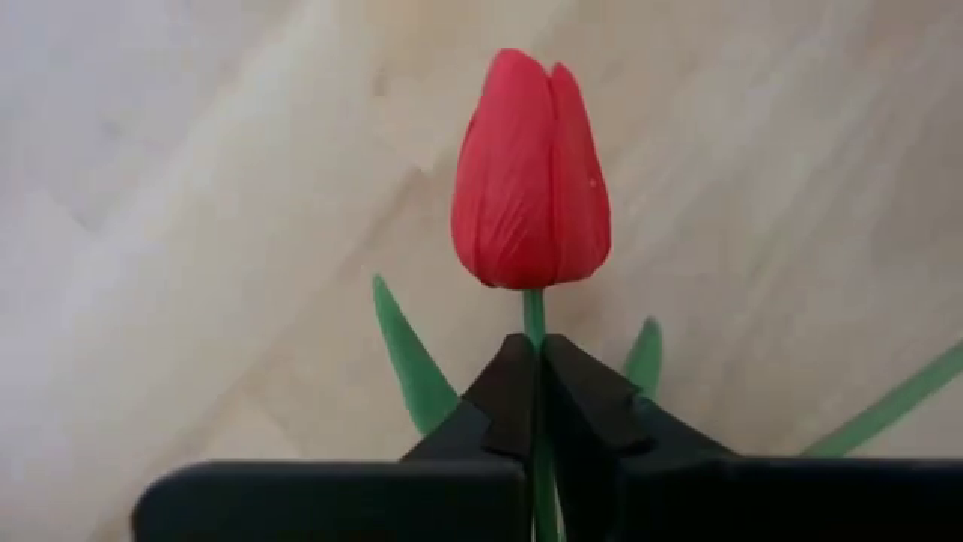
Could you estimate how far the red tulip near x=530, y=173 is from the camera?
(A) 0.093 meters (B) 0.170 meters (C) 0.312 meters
A
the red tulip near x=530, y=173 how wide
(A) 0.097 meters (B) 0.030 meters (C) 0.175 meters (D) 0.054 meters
B
